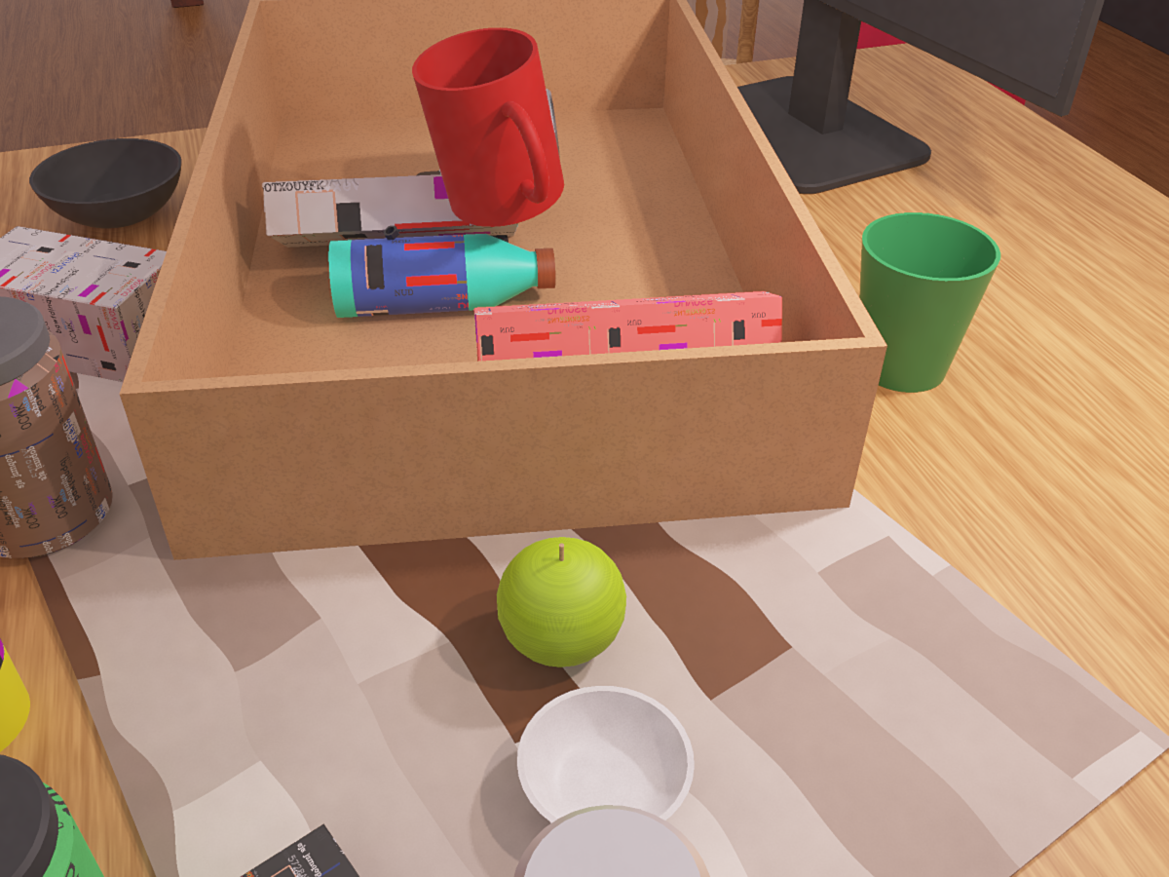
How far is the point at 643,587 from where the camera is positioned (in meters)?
0.613

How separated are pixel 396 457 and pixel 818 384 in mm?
235

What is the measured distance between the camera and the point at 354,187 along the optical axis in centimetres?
80.3

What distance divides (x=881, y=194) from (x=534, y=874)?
0.782m

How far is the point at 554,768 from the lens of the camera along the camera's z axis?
516mm

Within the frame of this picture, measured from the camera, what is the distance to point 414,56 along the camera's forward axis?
3.432 ft

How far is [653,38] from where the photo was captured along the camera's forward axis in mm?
1064

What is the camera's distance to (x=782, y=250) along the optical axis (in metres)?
0.735

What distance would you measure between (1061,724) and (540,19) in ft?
2.576

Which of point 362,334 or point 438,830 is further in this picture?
point 362,334

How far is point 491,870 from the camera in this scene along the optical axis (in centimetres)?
48.3

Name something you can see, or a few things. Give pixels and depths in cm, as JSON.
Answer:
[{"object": "mug", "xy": [490, 125], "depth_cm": 70.4}, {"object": "monitor", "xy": [950, 30], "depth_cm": 86.6}]

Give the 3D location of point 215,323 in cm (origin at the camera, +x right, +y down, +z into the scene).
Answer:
(-24.7, -7.7, 73.0)

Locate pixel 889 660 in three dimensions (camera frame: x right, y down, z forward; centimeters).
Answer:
(16.1, 11.7, 57.5)

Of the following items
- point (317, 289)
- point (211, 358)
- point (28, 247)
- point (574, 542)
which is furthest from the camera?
point (317, 289)

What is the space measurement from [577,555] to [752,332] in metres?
0.204

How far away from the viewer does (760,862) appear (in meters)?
0.487

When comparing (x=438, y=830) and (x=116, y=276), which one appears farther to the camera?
(x=116, y=276)
